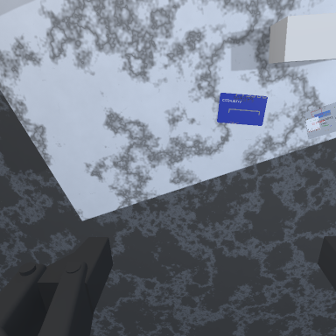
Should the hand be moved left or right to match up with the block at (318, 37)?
right

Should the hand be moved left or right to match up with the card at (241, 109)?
right

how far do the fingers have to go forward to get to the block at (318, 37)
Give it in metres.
roughly 0.296 metres

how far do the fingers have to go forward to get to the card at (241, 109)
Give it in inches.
roughly 14.8 inches

